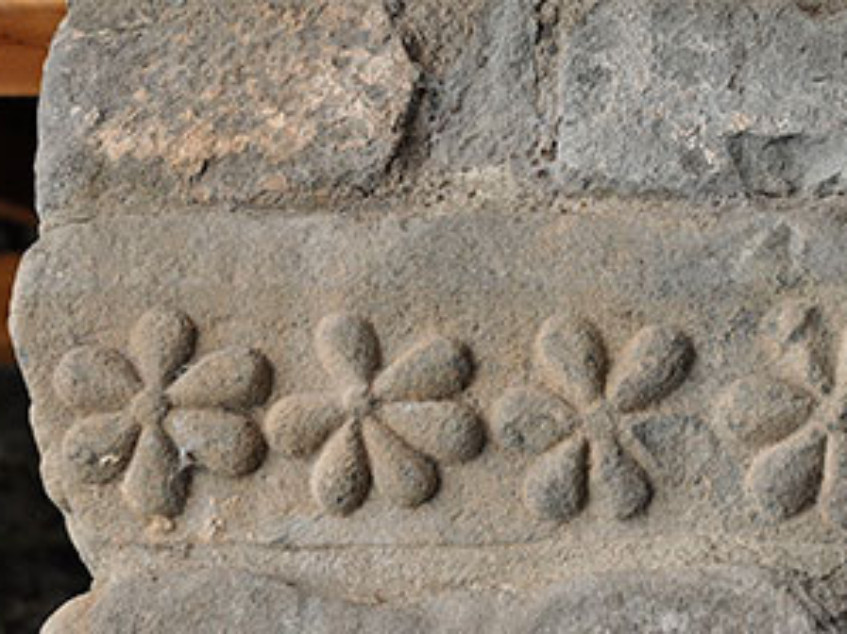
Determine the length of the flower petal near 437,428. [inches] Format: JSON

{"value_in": 2.0}

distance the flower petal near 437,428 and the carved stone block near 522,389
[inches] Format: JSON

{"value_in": 1.7}

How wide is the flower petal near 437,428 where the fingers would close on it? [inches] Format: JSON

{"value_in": 1.0}

